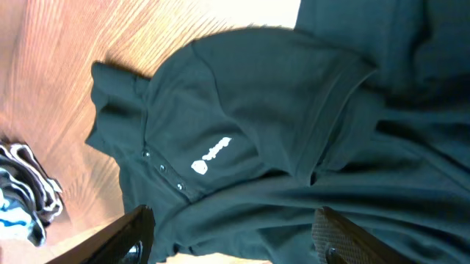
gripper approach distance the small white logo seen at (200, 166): 0.211 m
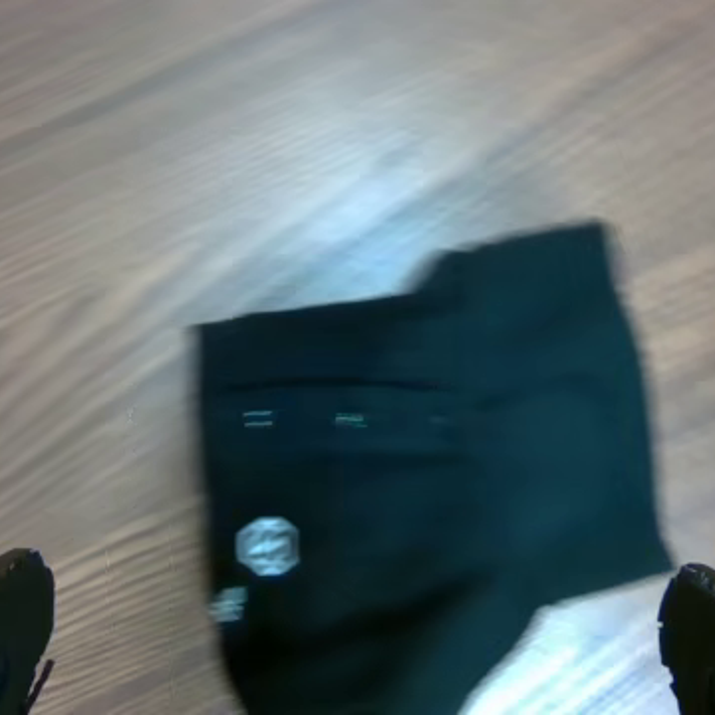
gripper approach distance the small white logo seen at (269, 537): 0.180 m
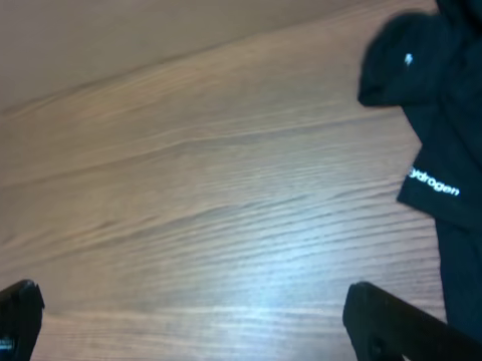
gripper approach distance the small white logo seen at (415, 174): 0.244 m
